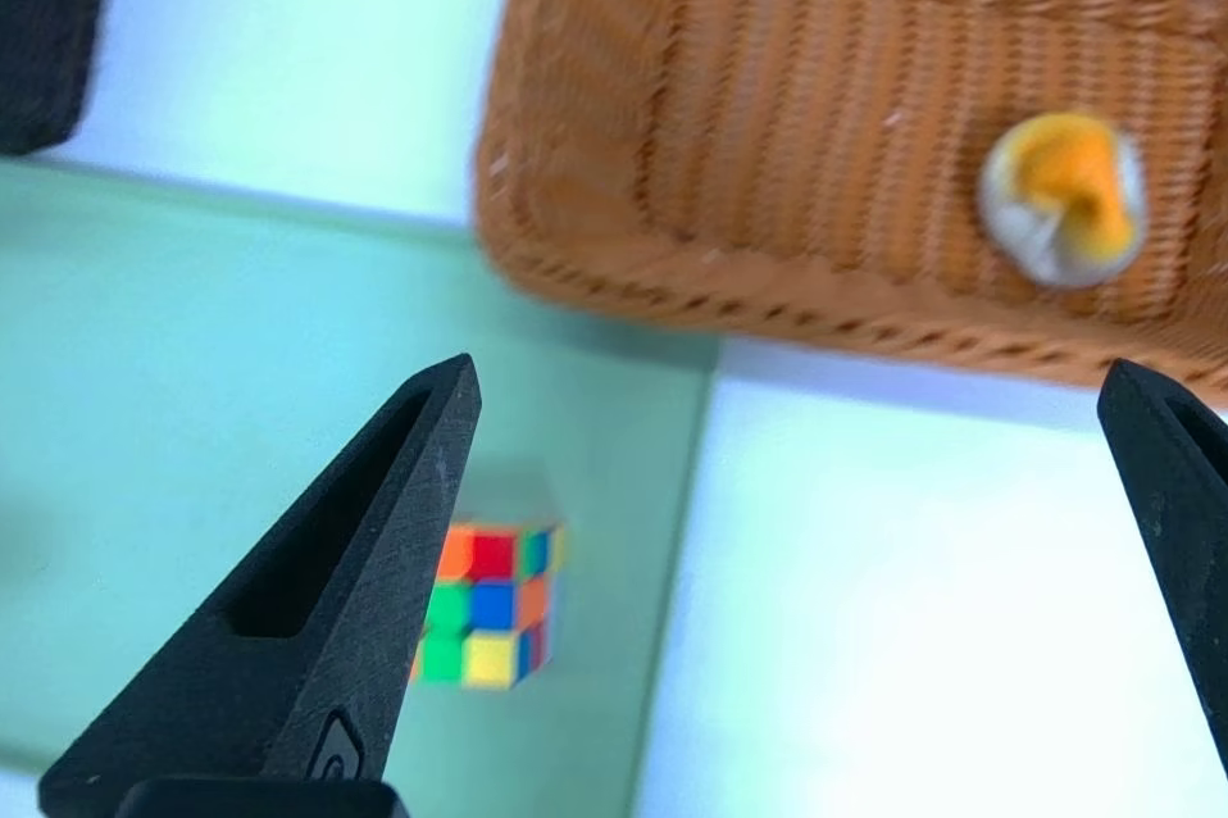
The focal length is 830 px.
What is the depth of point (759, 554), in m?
0.35
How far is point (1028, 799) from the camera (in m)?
0.33
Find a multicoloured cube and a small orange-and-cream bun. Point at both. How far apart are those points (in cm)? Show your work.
Multicoloured cube: at (491, 604), depth ≈ 29.6 cm
Small orange-and-cream bun: at (1065, 196), depth ≈ 31.7 cm
Gap across the image ≈ 26.2 cm
Depth gap = 31.7 - 29.6 = 2.1 cm
Distance = sqrt(gap across the image^2 + depth gap^2) = sqrt(26.2^2 + 2.1^2) = 26.3 cm
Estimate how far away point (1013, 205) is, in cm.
32.6
